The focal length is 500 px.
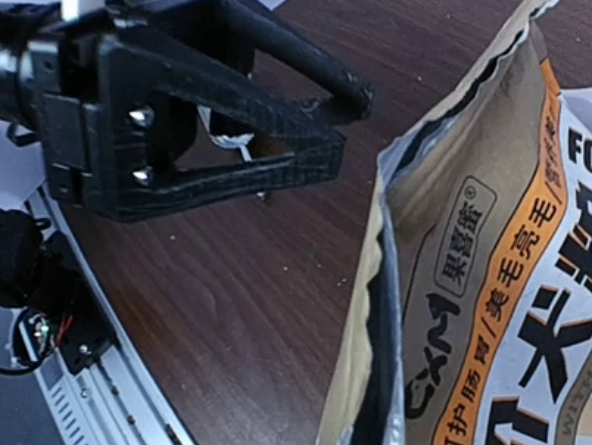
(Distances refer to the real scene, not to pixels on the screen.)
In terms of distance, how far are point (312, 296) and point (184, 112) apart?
0.957 ft

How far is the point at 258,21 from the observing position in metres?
0.19

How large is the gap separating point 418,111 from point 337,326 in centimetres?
23.6

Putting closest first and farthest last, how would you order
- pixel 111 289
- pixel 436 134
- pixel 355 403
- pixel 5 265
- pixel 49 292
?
pixel 355 403
pixel 436 134
pixel 5 265
pixel 49 292
pixel 111 289

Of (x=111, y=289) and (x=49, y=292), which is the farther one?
(x=111, y=289)

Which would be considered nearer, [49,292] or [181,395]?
[181,395]

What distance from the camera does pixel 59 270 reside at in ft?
1.66

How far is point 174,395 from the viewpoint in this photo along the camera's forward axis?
0.43m

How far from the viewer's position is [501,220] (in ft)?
0.53

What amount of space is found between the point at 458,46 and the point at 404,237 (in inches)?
18.07

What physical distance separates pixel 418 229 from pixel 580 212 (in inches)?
3.39

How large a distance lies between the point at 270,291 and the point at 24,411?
1.069 feet

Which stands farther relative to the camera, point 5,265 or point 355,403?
point 5,265

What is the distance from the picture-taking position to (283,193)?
503 mm

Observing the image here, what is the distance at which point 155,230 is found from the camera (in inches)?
21.37

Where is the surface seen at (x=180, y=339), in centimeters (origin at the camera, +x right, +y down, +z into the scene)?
(-11.1, 11.1, 46.2)

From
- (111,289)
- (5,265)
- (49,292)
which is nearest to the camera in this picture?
(5,265)

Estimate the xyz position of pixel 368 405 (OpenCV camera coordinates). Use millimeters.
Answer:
(16, 41, 105)

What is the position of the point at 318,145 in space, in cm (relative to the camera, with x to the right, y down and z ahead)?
(0.7, -2.4, 15.4)

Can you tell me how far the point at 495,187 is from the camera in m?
0.16

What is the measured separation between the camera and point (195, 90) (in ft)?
0.48

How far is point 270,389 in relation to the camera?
1.336 feet

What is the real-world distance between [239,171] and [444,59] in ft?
1.42
